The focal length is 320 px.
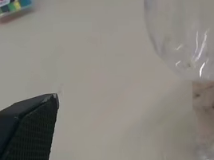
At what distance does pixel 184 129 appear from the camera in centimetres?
26.8

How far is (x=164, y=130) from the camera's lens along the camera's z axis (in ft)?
0.893

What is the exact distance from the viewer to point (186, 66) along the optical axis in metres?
0.164

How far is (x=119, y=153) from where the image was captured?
10.30 inches

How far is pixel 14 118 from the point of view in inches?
3.11

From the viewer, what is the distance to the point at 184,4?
0.481ft

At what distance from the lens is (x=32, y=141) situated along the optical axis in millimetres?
83

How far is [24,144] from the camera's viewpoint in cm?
7.8

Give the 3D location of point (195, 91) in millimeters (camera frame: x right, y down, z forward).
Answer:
(54, 7, 189)

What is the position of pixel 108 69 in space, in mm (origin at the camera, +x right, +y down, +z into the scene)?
(3, -12, 369)

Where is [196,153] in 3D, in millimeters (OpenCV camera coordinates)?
(71, 59, 245)

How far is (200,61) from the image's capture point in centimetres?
16.0
